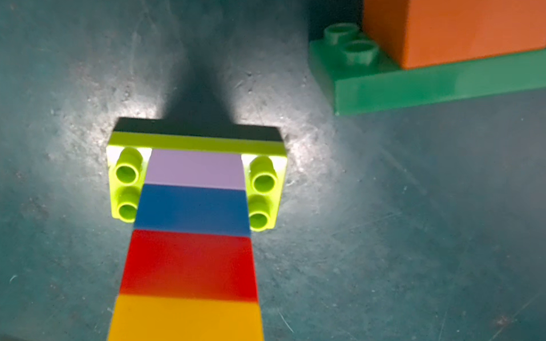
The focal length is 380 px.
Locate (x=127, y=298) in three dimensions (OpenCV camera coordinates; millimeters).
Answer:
(-32, 27, 81)

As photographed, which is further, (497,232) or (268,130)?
(497,232)

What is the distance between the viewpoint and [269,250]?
6.83 inches

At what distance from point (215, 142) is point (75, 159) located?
56mm

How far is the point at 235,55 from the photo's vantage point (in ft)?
0.413

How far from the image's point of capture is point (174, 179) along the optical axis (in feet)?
0.370

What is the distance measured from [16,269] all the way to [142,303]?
12.3 centimetres

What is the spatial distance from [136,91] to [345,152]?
79mm

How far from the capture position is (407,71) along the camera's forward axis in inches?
4.07

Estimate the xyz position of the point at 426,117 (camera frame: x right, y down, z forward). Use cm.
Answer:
(5.0, -1.7, 15.0)

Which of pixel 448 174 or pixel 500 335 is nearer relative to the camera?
pixel 448 174

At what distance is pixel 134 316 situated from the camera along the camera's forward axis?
3.08 inches

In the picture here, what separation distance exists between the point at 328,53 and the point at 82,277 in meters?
0.141

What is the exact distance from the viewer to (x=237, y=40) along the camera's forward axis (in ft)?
0.405

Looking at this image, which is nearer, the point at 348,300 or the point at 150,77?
the point at 150,77

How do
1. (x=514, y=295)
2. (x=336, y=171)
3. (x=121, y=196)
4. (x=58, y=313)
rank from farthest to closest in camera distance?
(x=514, y=295)
(x=58, y=313)
(x=336, y=171)
(x=121, y=196)

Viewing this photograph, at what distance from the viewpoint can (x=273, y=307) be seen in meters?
0.193

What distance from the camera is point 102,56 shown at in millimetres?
118

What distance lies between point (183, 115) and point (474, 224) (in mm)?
124

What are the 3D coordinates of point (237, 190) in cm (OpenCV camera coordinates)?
(-1.1, 0.5, 11.4)

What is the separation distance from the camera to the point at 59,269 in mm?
163

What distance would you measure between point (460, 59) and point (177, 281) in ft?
0.269

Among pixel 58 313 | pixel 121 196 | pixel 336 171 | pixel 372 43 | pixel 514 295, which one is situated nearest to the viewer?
pixel 372 43
